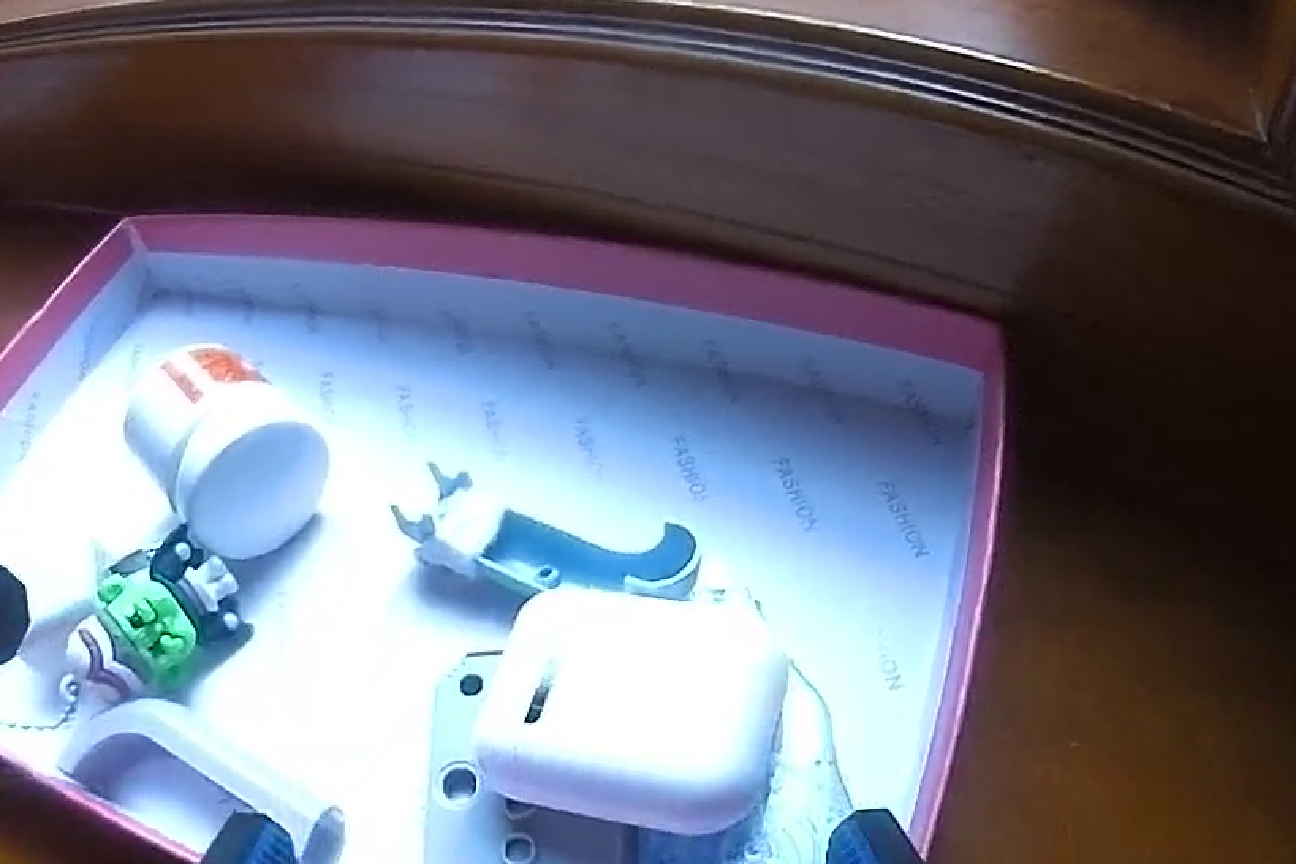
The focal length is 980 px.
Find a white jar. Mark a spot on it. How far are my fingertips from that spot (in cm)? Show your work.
Where the fingertips would meet: pixel (576, 842), depth: about 12.9 cm
White jar: pixel (234, 458), depth: about 21.2 cm
Ahead = object depth - fingertip depth = 21.2 - 12.9 = 8.3 cm
Right of the fingertips: about -7.7 cm
Down from the fingertips: about -6.3 cm
Total distance = sqrt(ahead^2 + right^2 + down^2) = sqrt(8.3^2 + (-7.7)^2 + (-6.3)^2) = 13.0 cm
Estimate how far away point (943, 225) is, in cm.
19.6
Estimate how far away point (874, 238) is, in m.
0.209
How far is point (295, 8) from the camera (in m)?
0.235
